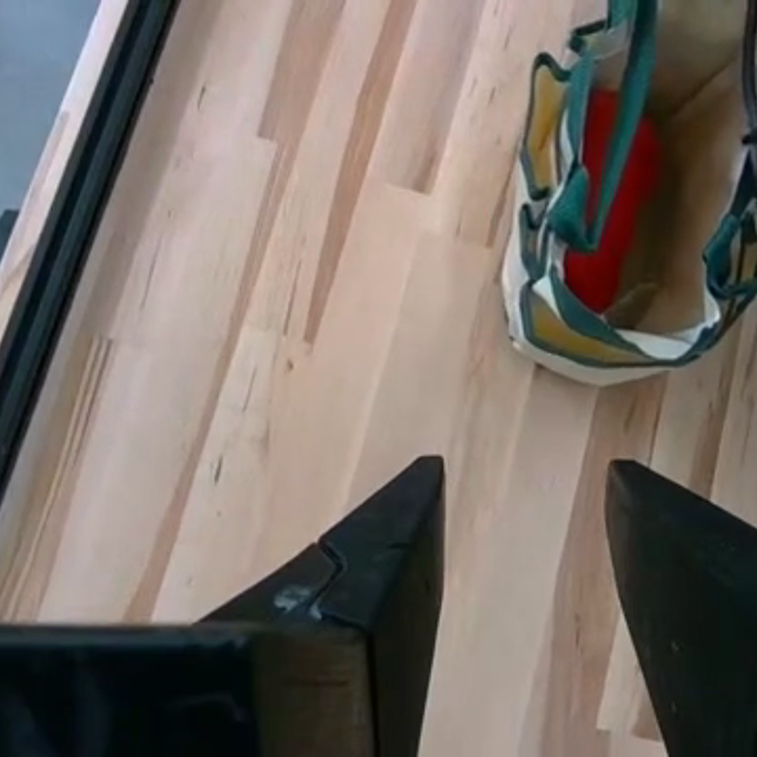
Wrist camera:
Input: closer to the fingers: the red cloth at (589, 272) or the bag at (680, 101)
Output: the red cloth
